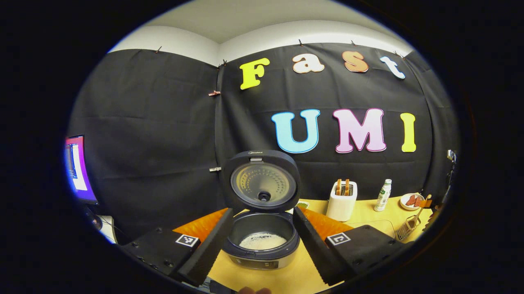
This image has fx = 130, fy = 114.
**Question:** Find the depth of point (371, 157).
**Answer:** From the viewpoint of this photo, point (371, 157) is 23.7 in away.

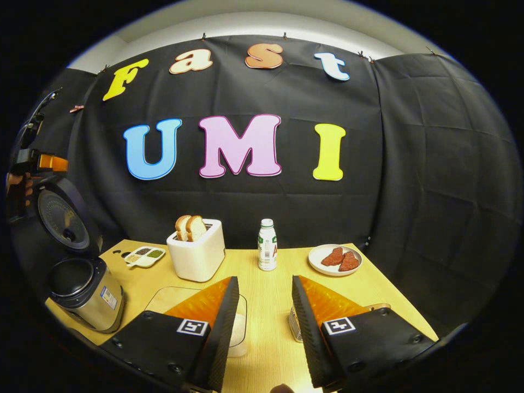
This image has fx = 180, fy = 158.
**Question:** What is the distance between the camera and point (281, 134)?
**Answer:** The estimated depth of point (281, 134) from the camera is 29.5 in.

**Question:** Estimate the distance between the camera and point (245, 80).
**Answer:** The camera is separated from point (245, 80) by 26.9 in.

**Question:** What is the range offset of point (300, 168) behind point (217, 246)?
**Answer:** Compared with point (217, 246), point (300, 168) is farther from the lens by 8.2 in.

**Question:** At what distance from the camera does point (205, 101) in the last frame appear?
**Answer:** Point (205, 101) in the last frame lies at roughly 26.8 in from the camera.

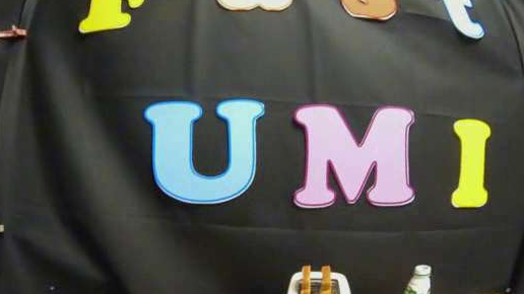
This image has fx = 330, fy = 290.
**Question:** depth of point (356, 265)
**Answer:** The depth of point (356, 265) is 33.0 in.

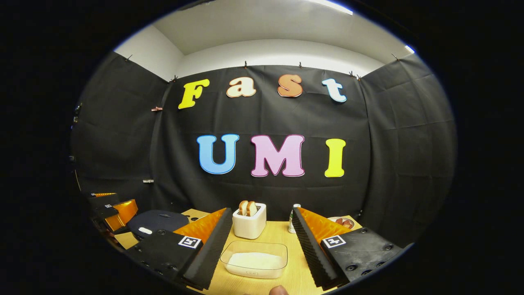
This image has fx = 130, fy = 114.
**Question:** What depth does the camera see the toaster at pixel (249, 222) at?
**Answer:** In camera coordinates, the toaster at pixel (249, 222) has a depth of 20.0 in.

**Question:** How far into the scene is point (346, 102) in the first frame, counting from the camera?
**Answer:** Point (346, 102) in the first frame appears at a camera distance of 25.5 in.

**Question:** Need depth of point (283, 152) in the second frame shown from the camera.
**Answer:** The camera is separated from point (283, 152) in the second frame shown by 30.1 in.

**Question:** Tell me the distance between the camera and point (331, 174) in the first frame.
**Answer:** Seen from the camera, point (331, 174) in the first frame lies at a depth of 29.3 in.

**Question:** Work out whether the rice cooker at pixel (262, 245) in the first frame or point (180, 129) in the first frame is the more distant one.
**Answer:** When the rice cooker at pixel (262, 245) in the first frame and point (180, 129) in the first frame are compared by camera distance, the farther is point (180, 129) in the first frame.

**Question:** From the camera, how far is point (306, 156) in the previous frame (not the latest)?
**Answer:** The estimated depth of point (306, 156) in the previous frame (not the latest) from the camera is 34.5 in.

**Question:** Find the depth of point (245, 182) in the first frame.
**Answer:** Point (245, 182) in the first frame sits 15.9 in from the camera.

